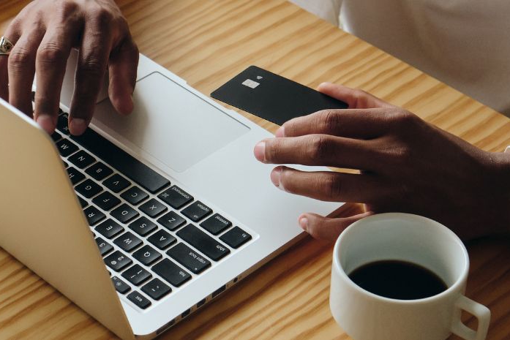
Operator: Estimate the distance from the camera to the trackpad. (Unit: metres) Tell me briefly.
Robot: Around 0.852 m.
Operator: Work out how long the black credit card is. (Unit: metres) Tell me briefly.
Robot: Somewhere around 0.085 m.
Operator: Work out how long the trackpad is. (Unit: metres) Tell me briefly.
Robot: Maybe 0.098 m.
